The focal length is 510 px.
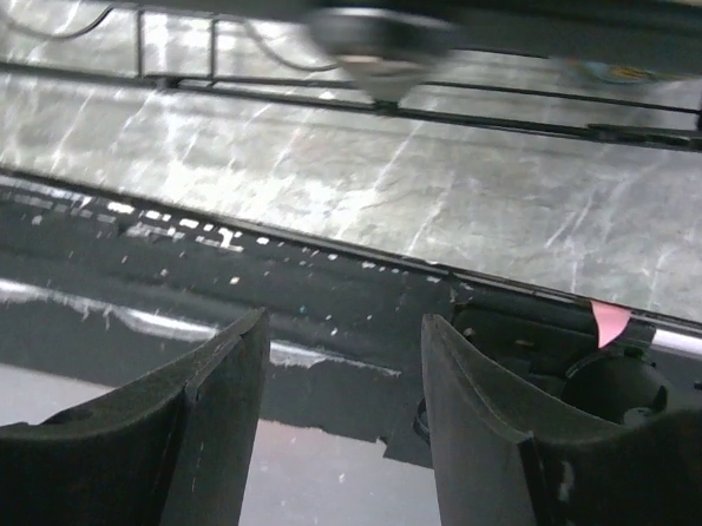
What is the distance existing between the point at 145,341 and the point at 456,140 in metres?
0.215

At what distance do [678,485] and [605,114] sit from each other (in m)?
0.276

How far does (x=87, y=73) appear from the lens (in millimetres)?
273

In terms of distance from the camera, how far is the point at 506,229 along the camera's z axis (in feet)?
0.935

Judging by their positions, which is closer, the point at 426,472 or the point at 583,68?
the point at 583,68

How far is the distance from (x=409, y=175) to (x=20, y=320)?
0.247 m

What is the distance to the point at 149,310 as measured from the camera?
30.6 cm

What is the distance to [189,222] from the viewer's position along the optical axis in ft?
0.961

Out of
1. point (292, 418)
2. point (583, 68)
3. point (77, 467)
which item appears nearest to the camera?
point (77, 467)

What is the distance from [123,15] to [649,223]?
30.4 cm

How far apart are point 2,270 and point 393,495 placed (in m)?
0.278

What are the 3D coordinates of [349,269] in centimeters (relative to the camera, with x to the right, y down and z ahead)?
(-0.1, 0.4, 29.5)

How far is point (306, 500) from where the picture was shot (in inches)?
13.36

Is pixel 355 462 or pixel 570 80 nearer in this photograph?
pixel 570 80

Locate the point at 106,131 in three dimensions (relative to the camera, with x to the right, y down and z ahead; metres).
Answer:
(-0.134, -0.072, 0.281)

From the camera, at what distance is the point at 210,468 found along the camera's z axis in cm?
9.5

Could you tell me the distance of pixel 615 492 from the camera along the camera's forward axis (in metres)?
0.039

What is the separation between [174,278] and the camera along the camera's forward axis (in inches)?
11.88

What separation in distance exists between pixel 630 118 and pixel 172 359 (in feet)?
0.959

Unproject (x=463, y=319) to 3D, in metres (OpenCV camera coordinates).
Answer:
(0.064, 0.032, 0.293)

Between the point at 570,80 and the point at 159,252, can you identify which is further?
the point at 159,252

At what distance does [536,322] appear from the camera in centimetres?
29.3

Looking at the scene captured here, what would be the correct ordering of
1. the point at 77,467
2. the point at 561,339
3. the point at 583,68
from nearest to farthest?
1. the point at 77,467
2. the point at 583,68
3. the point at 561,339
